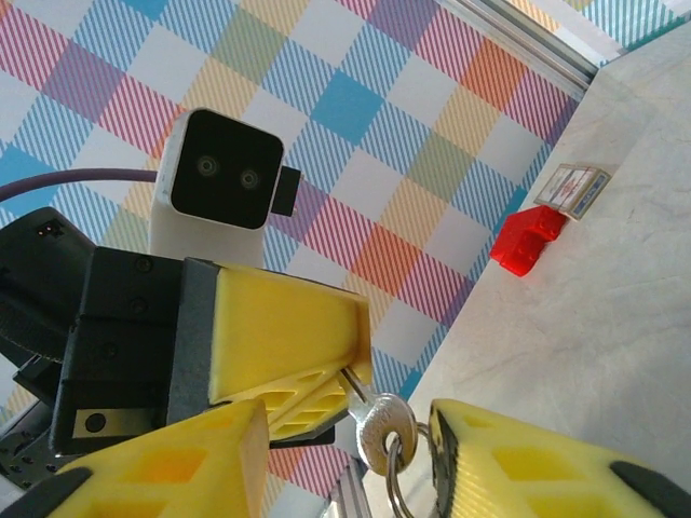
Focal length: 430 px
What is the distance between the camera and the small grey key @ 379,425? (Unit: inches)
Roughly 3.5 inches from the viewpoint.
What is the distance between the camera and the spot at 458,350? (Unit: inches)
Roughly 22.2 inches from the viewpoint.
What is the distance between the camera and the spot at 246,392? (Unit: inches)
Roughly 4.0 inches from the viewpoint.
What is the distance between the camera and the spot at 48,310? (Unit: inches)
Roughly 7.5 inches from the viewpoint.
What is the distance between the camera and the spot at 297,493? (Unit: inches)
Roughly 27.2 inches from the viewpoint.
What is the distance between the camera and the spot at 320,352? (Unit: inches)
Roughly 4.0 inches from the viewpoint.
